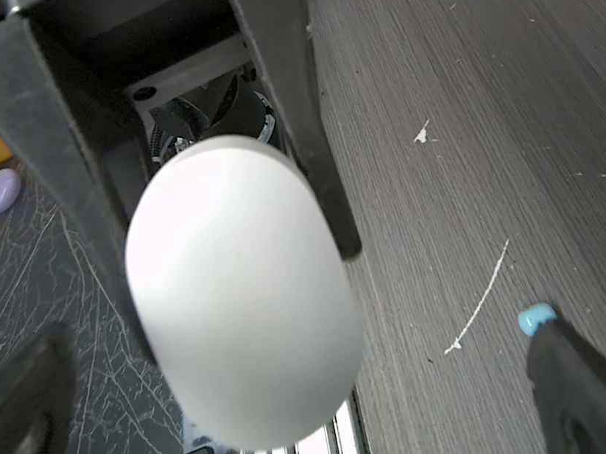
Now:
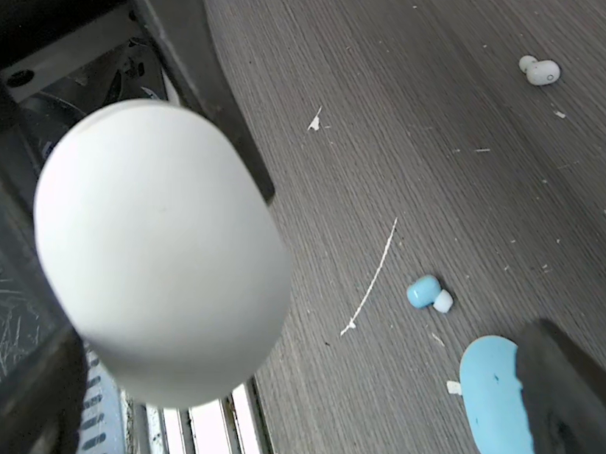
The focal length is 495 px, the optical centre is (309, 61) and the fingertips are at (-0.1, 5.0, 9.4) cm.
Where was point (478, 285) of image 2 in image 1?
[601, 322]
